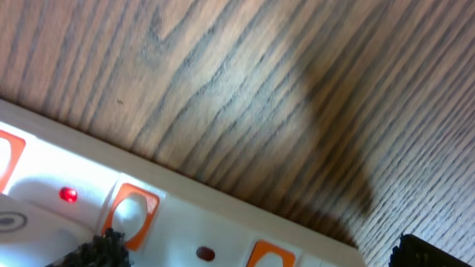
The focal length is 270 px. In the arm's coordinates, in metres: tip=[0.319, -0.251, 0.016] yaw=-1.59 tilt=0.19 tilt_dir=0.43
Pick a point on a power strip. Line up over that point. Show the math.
Power strip: at (216, 249)
Going straight down, the gripper lands at: (266, 238)
Offset right in the picture ≈ -0.018 m
Offset up in the picture ≈ -0.003 m
Picture right, in the arm's axes = (cos(yaw), sin(yaw)) = (cos(-1.59), sin(-1.59)) = (-0.019, -1.000)
Picture up, in the arm's axes = (-sin(yaw), cos(yaw)) = (1.000, -0.019)
Move = offset right × picture right + offset up × picture up = -0.018 × (-0.019, -1.000) + (-0.003) × (1.000, -0.019) = (-0.003, 0.018) m
Goal = tip + move = (0.319, -0.251) + (-0.003, 0.018) = (0.316, -0.233) m
Length of the move = √((-0.003)² + 0.018²) = 0.018 m
Lined up before moving (within 0.02 m)? 0.018 < 0.02, so yes
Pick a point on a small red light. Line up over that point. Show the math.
Small red light: at (68, 193)
Going straight down, the gripper lands at: (266, 238)
Offset right in the picture ≈ -0.072 m
Offset up in the picture ≈ 0.017 m
Picture right, in the arm's axes = (cos(yaw), sin(yaw)) = (cos(-1.59), sin(-1.59)) = (-0.019, -1.000)
Picture up, in the arm's axes = (-sin(yaw), cos(yaw)) = (1.000, -0.019)
Move = offset right × picture right + offset up × picture up = -0.072 × (-0.019, -1.000) + 0.017 × (1.000, -0.019) = (0.018, 0.072) m
Goal = tip + move = (0.319, -0.251) + (0.018, 0.072) = (0.337, -0.179) m
Length of the move = √(0.018² + 0.072²) = 0.074 m
Lined up before moving (within 0.02 m)? 0.074 ≥ 0.02, so no
